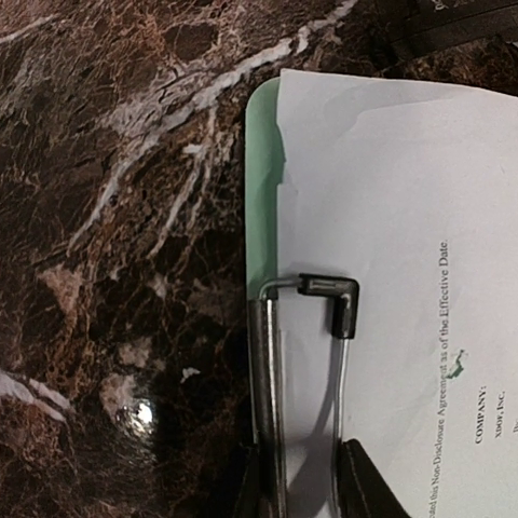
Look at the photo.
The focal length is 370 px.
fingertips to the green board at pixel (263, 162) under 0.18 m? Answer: Yep
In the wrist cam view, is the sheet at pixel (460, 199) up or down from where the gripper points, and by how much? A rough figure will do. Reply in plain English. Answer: Moving 0.06 m up aligns it.
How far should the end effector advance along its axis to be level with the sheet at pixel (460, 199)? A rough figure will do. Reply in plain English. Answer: Roughly 0.04 m ahead of the tips.
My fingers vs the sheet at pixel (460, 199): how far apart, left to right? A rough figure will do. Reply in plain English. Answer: Maybe 0.05 m right.
